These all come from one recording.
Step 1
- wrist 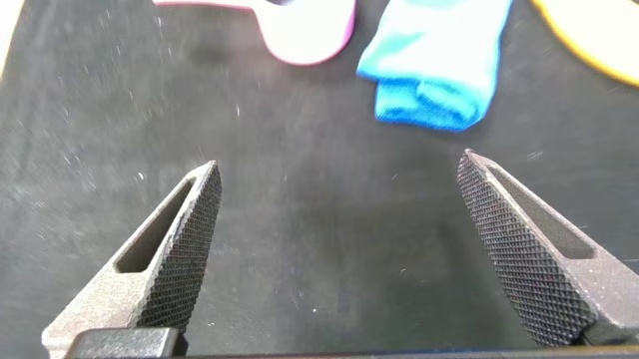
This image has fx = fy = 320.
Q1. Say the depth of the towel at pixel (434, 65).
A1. Depth: 22.2 centimetres.

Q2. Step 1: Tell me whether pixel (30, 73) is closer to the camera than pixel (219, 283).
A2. no

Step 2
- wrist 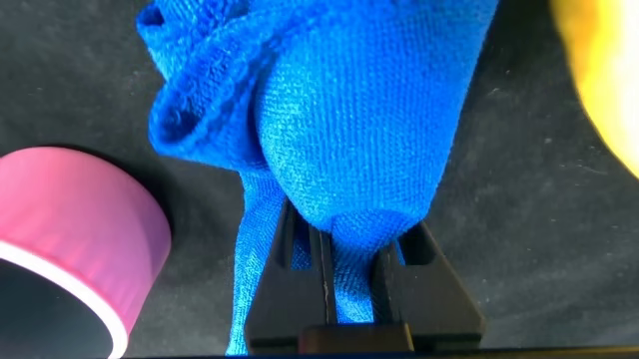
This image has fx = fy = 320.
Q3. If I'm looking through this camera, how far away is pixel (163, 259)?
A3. It's roughly 15.2 centimetres from the lens.

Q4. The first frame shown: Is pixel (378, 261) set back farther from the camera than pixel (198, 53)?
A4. no

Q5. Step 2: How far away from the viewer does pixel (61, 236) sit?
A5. Its depth is about 10.3 centimetres.

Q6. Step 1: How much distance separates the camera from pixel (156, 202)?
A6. 24.1 centimetres, roughly.

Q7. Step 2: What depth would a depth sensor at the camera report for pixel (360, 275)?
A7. Its depth is about 9.1 centimetres.

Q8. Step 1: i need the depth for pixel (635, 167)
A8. The depth is 22.5 centimetres.

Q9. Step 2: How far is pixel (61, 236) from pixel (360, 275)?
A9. About 9.6 centimetres, straight-line.

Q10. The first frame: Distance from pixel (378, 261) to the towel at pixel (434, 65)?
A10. 14.0 centimetres

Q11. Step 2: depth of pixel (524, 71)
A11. Its depth is about 10.9 centimetres.

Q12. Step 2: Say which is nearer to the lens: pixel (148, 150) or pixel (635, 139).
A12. I'd say pixel (635, 139).

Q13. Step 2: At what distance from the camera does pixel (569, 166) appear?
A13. It's roughly 12.8 centimetres from the lens.

